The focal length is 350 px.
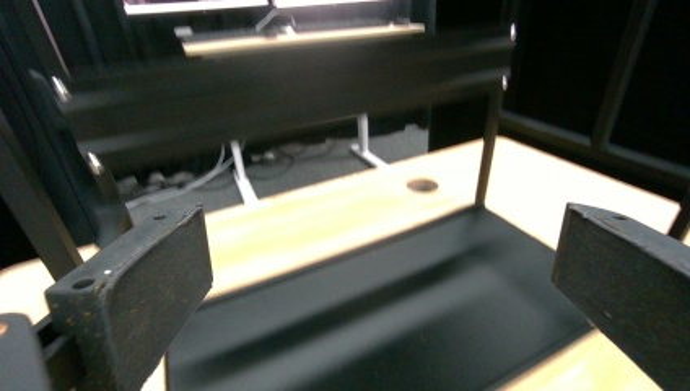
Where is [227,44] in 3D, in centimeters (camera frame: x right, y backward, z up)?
(-43.4, -129.4, 55.7)

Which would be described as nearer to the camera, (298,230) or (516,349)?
(516,349)

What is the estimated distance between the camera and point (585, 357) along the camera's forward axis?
262 millimetres

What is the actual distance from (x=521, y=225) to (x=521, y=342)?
167 mm

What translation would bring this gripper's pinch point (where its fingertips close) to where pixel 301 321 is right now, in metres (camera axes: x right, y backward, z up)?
(-0.047, -0.188, -0.100)

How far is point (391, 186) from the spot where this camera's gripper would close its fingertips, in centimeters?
39.3

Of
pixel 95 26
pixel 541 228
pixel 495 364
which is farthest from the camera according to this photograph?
pixel 95 26

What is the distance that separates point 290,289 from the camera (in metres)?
0.34

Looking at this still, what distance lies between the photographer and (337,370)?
0.26 metres

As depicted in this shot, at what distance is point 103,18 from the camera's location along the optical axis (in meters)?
1.47

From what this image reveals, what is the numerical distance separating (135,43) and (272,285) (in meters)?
1.66

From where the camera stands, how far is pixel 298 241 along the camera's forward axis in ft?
1.31

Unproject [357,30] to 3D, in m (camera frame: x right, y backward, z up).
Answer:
(0.048, -1.404, 0.661)

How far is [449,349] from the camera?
0.891 feet

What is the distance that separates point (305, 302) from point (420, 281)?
0.362 feet

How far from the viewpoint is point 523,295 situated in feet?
1.03

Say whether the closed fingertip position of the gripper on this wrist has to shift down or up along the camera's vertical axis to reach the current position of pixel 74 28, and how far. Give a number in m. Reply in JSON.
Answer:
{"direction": "up", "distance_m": 0.697}

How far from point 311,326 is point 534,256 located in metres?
0.23

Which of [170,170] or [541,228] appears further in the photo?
[170,170]

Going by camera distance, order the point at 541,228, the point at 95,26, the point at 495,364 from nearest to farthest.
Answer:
the point at 495,364
the point at 541,228
the point at 95,26

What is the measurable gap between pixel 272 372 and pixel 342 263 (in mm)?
131

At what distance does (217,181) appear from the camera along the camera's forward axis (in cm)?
189.5

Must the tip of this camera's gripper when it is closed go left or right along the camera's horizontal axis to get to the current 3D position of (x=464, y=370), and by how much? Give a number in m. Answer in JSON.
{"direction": "right", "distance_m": 0.078}

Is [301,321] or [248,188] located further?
[248,188]

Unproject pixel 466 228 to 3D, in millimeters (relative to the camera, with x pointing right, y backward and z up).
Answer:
(139, -405, -37)

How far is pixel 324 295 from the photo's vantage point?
327mm

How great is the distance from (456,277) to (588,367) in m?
0.12
